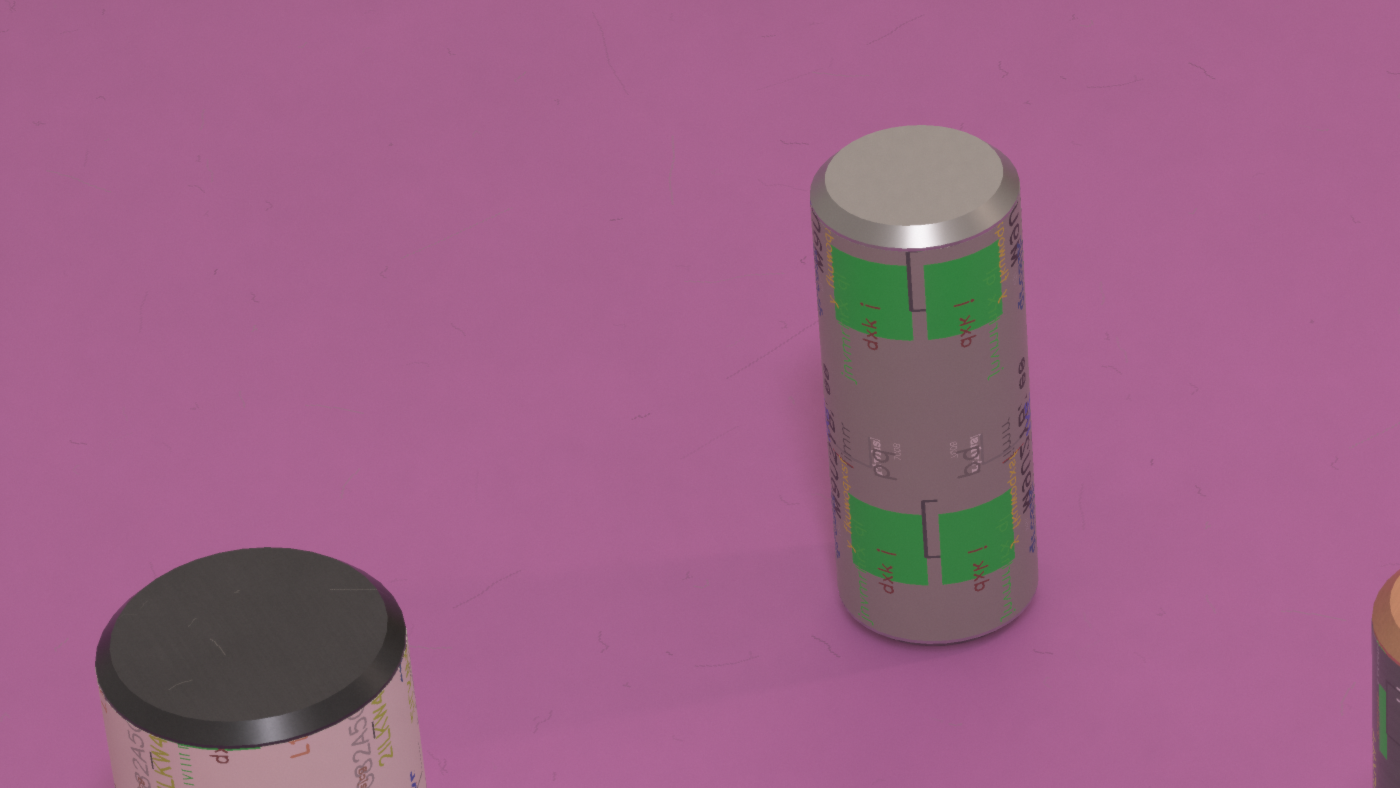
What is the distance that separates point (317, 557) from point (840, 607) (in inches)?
7.75

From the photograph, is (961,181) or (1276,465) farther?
(1276,465)

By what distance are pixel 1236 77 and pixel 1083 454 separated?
189 mm

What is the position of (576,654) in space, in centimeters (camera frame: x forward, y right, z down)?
(158.5, -3.2, 6.9)

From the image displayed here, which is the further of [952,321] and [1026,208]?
[1026,208]

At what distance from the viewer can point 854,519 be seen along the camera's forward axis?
5.116ft

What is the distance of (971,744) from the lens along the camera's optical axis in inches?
60.77

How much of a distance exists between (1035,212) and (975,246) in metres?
0.235

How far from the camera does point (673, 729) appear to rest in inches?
61.30

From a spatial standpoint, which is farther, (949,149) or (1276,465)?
(1276,465)

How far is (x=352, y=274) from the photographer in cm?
173.3

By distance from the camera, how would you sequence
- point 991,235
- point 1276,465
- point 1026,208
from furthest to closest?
1. point 1026,208
2. point 1276,465
3. point 991,235

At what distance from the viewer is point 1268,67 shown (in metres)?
1.787

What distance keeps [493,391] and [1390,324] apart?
0.823 feet

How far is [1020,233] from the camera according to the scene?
4.988 feet

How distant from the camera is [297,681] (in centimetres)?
140.7

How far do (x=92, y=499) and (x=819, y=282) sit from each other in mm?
242

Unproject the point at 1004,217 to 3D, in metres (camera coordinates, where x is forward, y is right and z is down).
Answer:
(1.506, 0.076, -0.044)

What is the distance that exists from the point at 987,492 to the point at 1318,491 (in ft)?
0.384

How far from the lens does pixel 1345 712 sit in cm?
154.3

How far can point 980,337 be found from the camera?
151.8 cm

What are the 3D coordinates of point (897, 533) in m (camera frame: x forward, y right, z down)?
(1.552, 0.051, 0.036)

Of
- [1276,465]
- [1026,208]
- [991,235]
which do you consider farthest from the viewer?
[1026,208]
